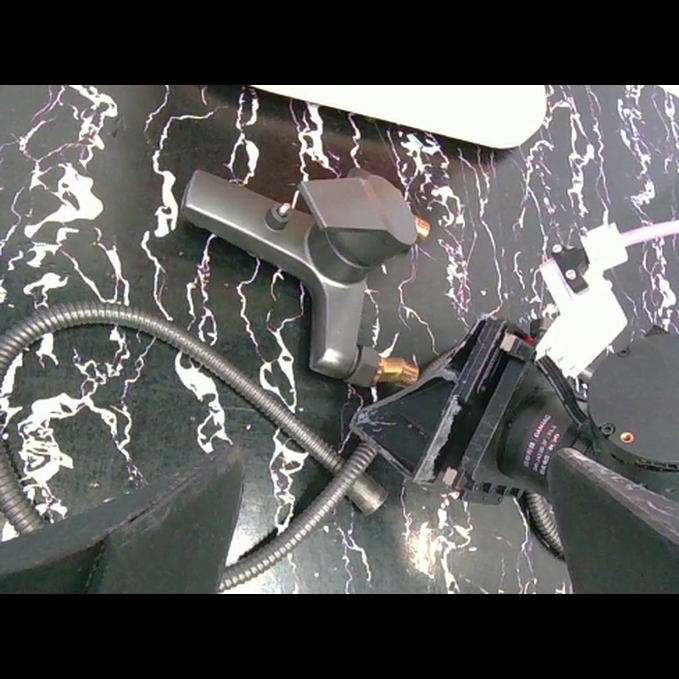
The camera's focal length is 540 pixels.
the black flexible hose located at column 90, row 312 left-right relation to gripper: Left
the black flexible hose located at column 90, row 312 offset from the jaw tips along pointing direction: 15.7 cm
